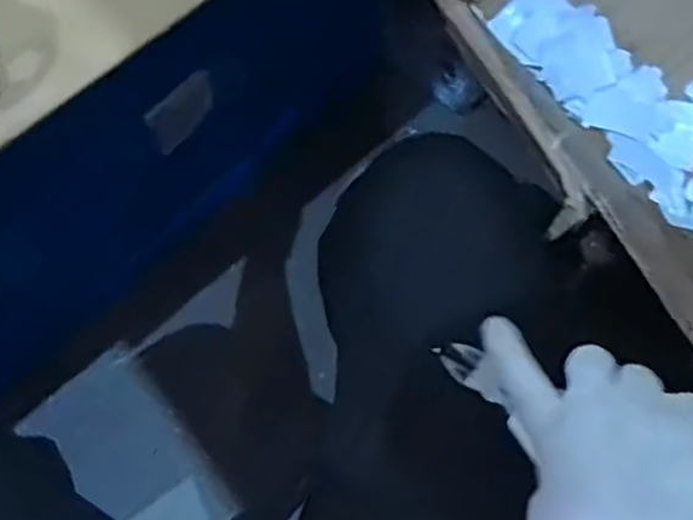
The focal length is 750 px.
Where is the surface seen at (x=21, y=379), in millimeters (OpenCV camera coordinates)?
(-367, 132, 830)

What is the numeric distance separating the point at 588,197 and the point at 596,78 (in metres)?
0.24

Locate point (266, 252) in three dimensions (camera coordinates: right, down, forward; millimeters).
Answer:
(-105, -12, 961)

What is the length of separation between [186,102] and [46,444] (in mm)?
412

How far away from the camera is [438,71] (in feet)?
3.20

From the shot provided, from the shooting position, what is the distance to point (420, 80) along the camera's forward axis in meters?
0.98

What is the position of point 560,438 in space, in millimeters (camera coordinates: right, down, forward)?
(109, 90, 408)

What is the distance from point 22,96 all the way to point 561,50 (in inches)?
19.88

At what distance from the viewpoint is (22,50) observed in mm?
452

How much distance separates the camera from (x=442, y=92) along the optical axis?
0.99 metres

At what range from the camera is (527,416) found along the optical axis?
42.4 centimetres

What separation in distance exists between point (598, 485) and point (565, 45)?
47.1cm

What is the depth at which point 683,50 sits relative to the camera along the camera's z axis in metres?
0.71

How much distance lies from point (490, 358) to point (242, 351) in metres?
0.54

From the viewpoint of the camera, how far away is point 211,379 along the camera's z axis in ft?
3.05

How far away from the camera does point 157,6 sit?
461 mm

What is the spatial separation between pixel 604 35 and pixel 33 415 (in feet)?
2.45

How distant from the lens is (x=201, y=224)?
0.93 metres
